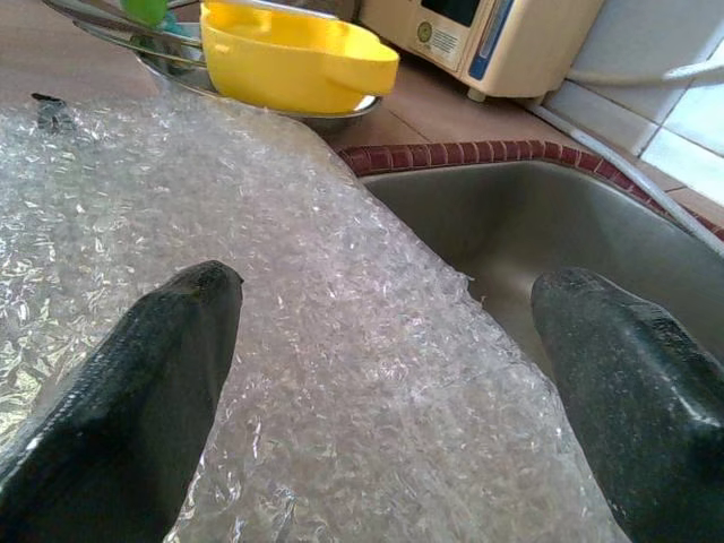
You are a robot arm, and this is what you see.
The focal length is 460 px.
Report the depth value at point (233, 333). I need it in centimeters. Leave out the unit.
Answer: 9.6
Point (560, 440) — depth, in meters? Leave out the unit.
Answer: 0.131
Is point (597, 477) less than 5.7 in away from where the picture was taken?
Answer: yes
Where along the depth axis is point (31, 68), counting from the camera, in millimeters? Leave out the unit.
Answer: 293
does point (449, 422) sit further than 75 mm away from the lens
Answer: yes
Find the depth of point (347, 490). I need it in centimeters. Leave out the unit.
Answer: 10.4
